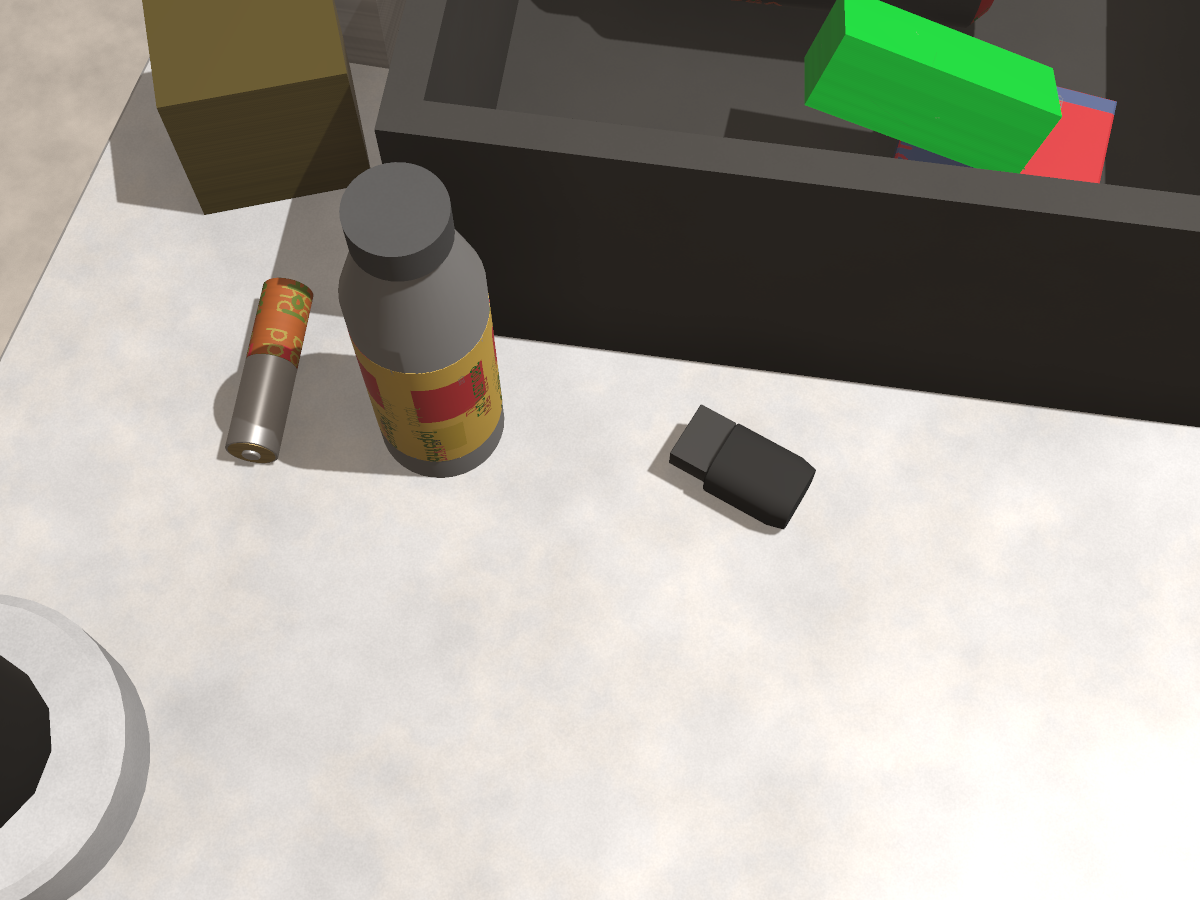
Does the battery at [269, 371] or the point at [635, 183] sit farther from the camera? Answer in a sentence.
=> Ranking the battery at [269, 371] and the point at [635, 183] by depth, the farther comes out as the battery at [269, 371].
Does the block at [255, 98] or the point at [702, 66] sit farther from the camera? Answer in a sentence.
=> Ranking the block at [255, 98] and the point at [702, 66] by depth, the farther comes out as the point at [702, 66].
Does the point at [1075, 62] or the point at [712, 286] sit farther from the camera? Answer in a sentence.
=> Ranking the point at [1075, 62] and the point at [712, 286] by depth, the farther comes out as the point at [1075, 62].
Does the point at [250, 25] or the point at [588, 169] sit farther from the camera? Answer in a sentence.
=> Ranking the point at [250, 25] and the point at [588, 169] by depth, the farther comes out as the point at [250, 25].
In this picture, how far from the camera is the plug at [743, 467]? Answer in a sentence.
=> In camera coordinates, the plug at [743, 467] has a depth of 49.1 cm.
